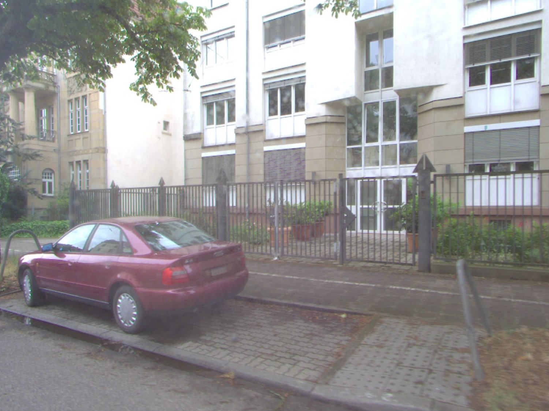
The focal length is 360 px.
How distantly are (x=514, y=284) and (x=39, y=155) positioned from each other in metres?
25.4

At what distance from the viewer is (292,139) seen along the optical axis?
15.7 metres

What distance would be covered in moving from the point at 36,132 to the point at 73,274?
23.5 m

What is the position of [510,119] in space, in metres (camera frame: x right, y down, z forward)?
(7.64, -2.67, 11.42)

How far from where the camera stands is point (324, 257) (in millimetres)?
9080

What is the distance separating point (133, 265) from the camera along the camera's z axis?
461cm

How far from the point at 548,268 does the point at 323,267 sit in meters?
4.26

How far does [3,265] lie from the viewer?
7.95 metres

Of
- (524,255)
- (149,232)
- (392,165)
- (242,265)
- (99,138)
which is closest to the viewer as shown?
(242,265)

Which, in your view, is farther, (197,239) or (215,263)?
(197,239)

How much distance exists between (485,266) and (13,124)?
29075 millimetres

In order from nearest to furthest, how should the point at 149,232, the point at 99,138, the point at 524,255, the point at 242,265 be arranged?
the point at 242,265 < the point at 149,232 < the point at 524,255 < the point at 99,138

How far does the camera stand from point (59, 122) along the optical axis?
25.5 metres

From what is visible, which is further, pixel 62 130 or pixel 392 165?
pixel 62 130

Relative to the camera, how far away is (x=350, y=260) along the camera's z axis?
8185 millimetres

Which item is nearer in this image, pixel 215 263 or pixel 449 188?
pixel 215 263

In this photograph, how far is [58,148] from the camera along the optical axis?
82.9 ft

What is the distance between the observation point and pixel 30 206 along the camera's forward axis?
2380 cm

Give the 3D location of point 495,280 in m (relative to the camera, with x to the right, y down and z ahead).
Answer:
(4.09, 1.32, 6.48)

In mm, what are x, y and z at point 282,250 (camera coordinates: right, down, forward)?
(236, 1298, 10725)

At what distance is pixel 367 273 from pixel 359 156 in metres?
9.40

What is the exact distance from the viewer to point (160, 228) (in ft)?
20.5

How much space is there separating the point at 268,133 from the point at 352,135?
12.7 ft
